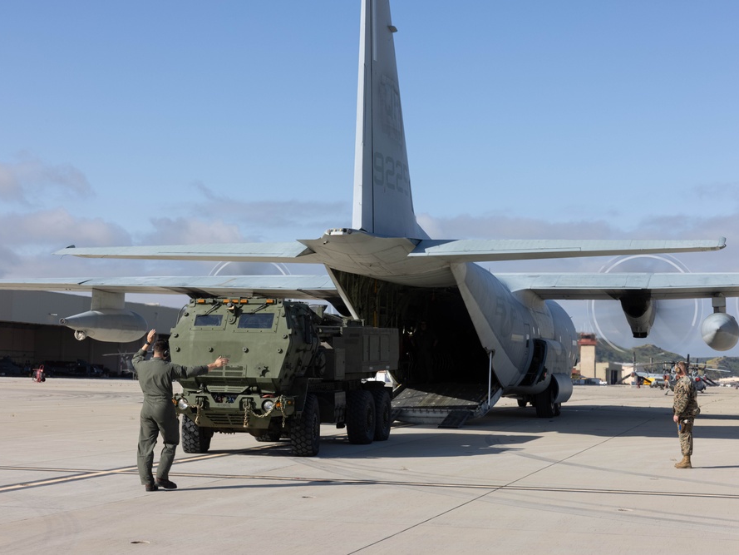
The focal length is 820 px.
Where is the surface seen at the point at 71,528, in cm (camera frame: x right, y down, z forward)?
(-247, 208, 682)

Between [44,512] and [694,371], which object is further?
[694,371]

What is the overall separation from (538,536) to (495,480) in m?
3.25

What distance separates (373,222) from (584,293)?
9627mm

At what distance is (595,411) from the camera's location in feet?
86.6

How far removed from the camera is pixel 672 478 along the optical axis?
10312 mm

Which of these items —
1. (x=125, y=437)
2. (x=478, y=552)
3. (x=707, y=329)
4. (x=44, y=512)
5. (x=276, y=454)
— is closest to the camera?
(x=478, y=552)

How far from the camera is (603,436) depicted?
16513 mm

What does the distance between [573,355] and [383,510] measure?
19497 mm

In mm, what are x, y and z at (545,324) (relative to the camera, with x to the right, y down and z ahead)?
(5120, 1352, 23601)

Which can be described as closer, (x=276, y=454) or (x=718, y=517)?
(x=718, y=517)

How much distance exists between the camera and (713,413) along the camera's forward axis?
27.3 m

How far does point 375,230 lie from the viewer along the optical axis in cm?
1456

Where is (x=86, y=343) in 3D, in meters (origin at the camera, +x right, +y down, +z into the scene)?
(-27.07, 6.27, 78.52)

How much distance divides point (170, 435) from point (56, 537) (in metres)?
2.37

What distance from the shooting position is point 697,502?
8454 mm

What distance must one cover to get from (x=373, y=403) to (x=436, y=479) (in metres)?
4.44

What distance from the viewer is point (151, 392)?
887 centimetres

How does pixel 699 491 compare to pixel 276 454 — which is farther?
pixel 276 454

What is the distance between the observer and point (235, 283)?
22504 millimetres

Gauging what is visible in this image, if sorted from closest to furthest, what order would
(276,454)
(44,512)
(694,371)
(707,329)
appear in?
1. (44,512)
2. (276,454)
3. (707,329)
4. (694,371)

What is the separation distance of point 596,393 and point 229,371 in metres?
42.0

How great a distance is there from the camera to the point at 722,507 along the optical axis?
26.9 feet
